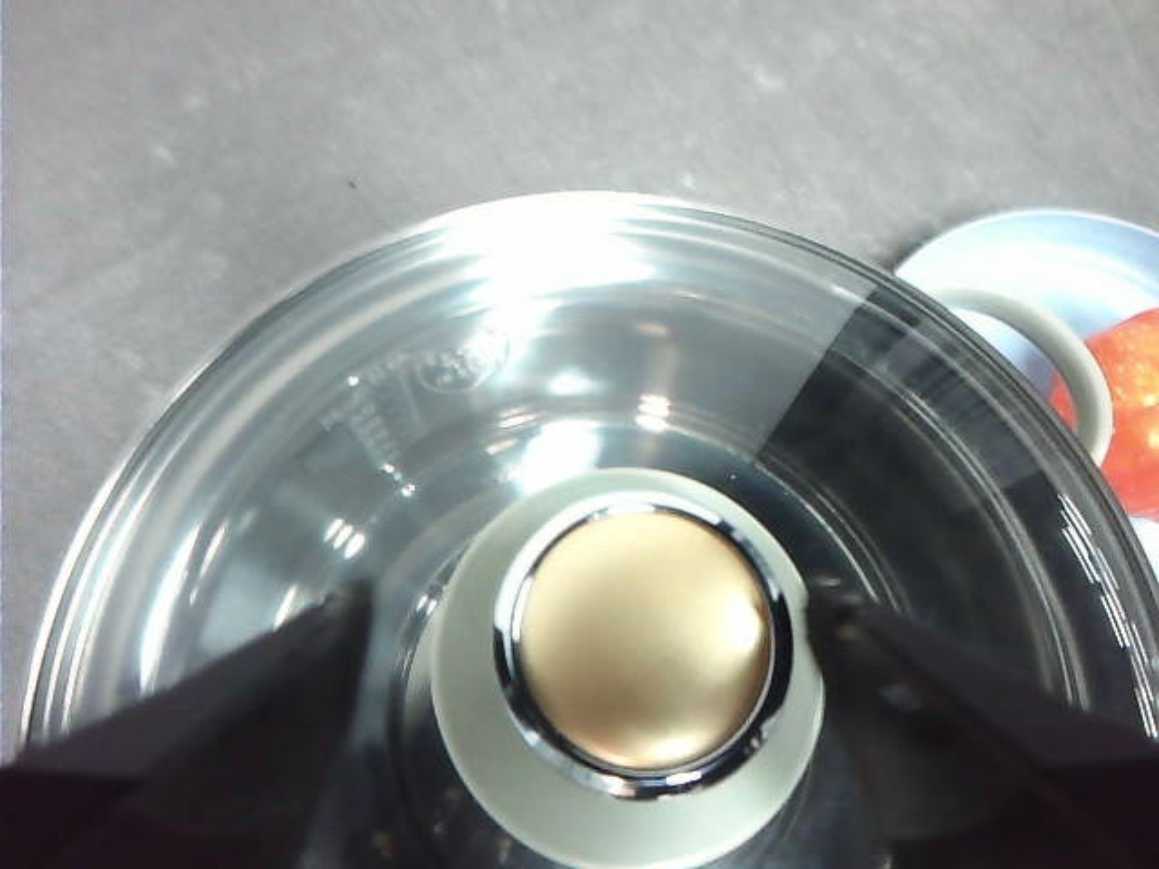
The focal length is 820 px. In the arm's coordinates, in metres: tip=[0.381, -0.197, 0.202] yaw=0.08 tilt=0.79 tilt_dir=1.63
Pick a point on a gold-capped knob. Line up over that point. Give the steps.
Gold-capped knob: at (638, 634)
Going straight down, the gripper lands at: (592, 601)
Error right in the image: about 0.007 m
Error up in the image: about -0.005 m
Image right, in the arm's axes = (cos(yaw), sin(yaw)) = (cos(0.08), sin(0.08)) = (0.997, 0.080)
Image up, in the arm's axes = (-sin(yaw), cos(yaw)) = (-0.080, 0.997)
Move = error right * image right + error up * image up = 0.007 * (0.997, 0.080) + (-0.005) * (-0.080, 0.997) = (0.007, -0.004) m
New position = tip + move = (0.381, -0.197) + (0.007, -0.004) = (0.388, -0.201) m
Distance to move = sqrt(0.007^2 + (-0.004)^2) = 0.008 m
Lined up already (within 0.02 m)? 0.008 < 0.02, so yes
